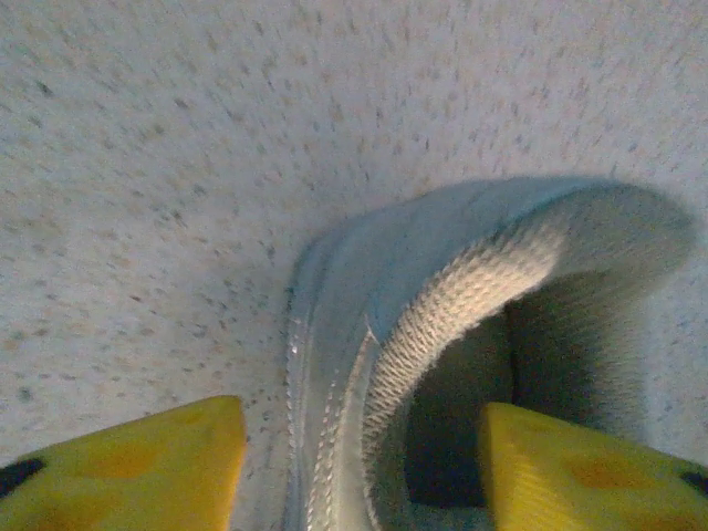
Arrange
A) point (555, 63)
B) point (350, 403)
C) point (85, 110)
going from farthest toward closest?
point (555, 63), point (85, 110), point (350, 403)

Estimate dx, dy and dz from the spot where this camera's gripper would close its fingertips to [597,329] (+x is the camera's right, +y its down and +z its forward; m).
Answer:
(0.053, -0.020, 0.003)

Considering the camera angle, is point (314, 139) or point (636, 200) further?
point (314, 139)

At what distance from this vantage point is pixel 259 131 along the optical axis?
169 millimetres

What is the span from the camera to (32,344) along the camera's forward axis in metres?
0.145

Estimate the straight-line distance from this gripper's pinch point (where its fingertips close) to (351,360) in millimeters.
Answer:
14

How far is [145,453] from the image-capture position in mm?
72

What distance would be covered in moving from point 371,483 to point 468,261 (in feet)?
0.166

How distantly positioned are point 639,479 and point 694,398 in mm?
218

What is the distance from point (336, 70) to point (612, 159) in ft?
0.483

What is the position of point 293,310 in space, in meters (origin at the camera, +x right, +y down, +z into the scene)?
(-0.023, 0.017, 0.165)

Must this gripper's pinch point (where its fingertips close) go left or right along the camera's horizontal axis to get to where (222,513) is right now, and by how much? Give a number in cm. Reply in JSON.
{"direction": "left", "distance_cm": 2.8}

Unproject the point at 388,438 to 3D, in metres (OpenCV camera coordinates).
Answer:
(0.007, 0.036, 0.088)

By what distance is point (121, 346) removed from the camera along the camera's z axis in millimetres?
153

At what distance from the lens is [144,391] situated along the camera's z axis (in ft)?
0.505

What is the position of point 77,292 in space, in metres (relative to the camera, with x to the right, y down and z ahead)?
(-0.097, 0.010, 0.149)

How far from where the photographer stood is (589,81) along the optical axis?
216 millimetres

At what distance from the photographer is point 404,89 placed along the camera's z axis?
188 millimetres

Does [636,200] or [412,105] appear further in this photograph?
[412,105]

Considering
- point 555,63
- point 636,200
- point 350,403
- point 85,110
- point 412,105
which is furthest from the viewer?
point 555,63

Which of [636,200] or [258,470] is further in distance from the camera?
[258,470]

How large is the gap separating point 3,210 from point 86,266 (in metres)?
0.031

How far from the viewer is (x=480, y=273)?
0.071 metres

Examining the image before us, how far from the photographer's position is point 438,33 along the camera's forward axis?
193 mm

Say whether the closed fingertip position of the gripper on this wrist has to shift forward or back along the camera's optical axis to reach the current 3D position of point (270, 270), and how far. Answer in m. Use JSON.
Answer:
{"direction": "forward", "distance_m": 0.075}

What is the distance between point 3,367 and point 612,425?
18.2cm
